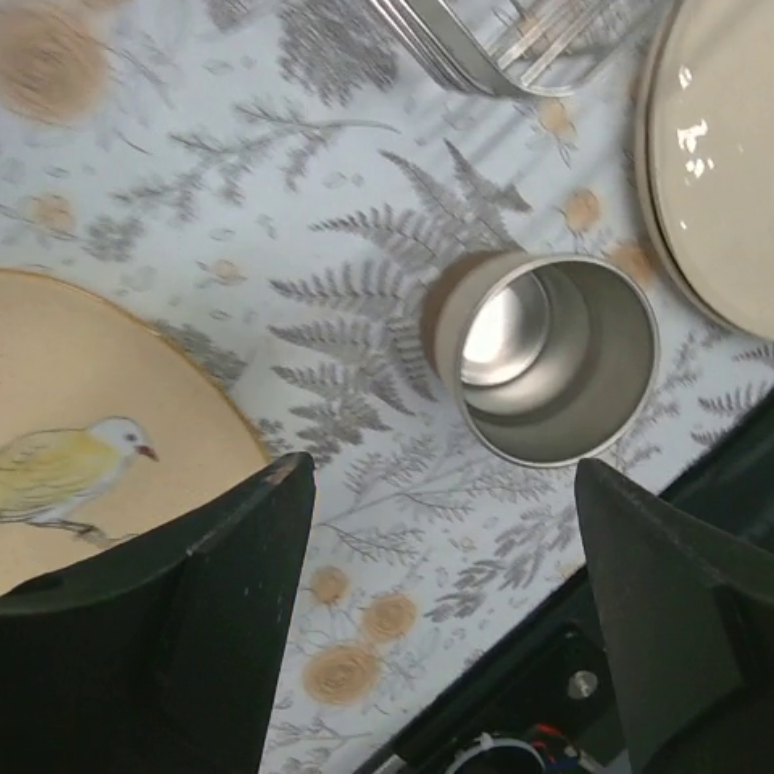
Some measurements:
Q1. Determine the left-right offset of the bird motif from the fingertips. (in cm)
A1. Left 16.9 cm

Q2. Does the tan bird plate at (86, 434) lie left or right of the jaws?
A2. Left

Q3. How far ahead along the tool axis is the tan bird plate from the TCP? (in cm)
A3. Roughly 6.9 cm

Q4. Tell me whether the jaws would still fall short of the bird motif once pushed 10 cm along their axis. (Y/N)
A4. N

